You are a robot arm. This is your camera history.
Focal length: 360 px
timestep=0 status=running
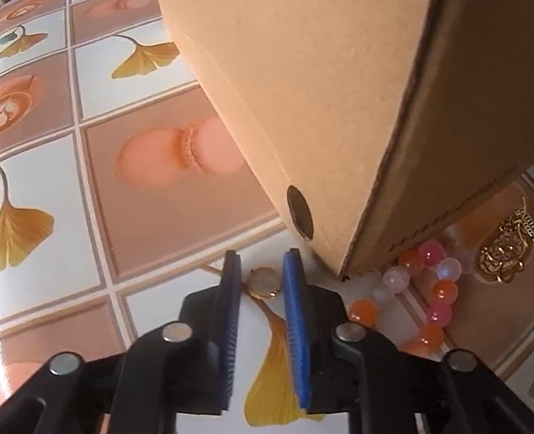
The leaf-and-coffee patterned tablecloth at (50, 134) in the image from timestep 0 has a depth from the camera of 6.4in.
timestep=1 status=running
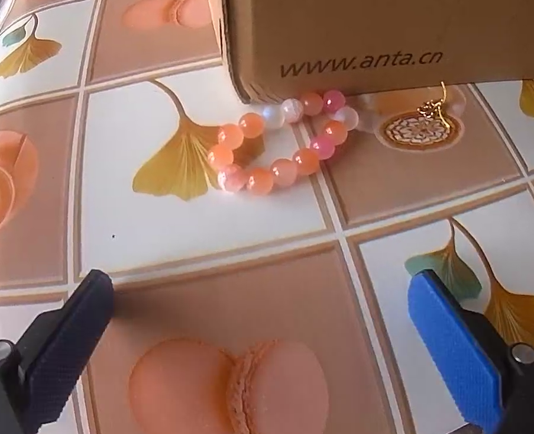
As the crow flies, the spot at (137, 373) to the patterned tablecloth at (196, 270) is 1.5in.
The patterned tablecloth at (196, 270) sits 4.4in from the camera.
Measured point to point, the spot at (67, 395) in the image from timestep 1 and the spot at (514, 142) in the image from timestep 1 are 7.5in apart.
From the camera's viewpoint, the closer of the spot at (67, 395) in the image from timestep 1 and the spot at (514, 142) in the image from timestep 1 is the spot at (67, 395) in the image from timestep 1.
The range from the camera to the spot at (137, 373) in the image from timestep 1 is 3.8in.
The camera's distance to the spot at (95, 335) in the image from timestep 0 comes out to 4.3in.
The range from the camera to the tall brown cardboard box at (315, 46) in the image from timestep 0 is 2.5in.
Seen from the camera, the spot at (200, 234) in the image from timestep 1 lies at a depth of 4.6in.
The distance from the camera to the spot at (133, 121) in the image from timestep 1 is 5.4in.
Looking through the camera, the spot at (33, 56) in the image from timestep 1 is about 6.1in away.
